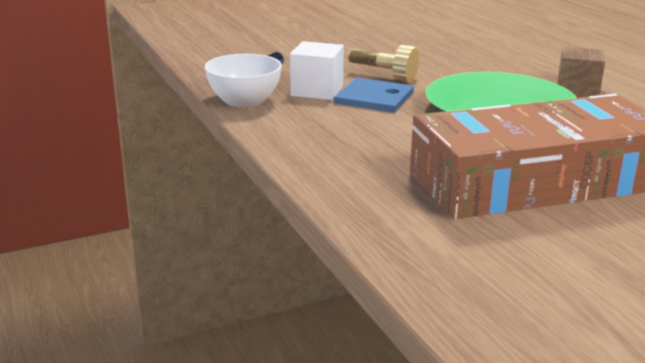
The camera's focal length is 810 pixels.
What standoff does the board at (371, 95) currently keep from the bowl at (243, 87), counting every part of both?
7 centimeters
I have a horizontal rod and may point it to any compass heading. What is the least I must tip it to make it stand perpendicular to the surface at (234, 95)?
29 deg
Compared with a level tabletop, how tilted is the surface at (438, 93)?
28 deg
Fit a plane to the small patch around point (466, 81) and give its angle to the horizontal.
28 deg
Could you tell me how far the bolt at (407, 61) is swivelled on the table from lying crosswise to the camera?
27 deg
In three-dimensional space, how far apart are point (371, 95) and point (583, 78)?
26 centimeters
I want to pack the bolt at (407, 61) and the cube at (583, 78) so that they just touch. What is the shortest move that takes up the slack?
18 centimeters
